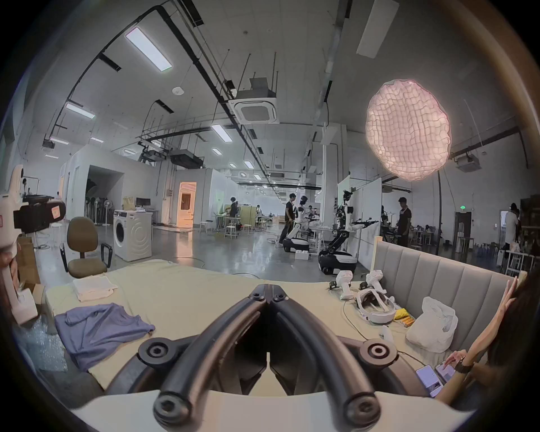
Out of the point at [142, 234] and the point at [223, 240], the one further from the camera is the point at [223, 240].
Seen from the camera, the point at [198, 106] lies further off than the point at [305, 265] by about 1.78 m.
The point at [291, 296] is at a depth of 0.92 m.
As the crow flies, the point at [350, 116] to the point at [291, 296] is 6.72 m.
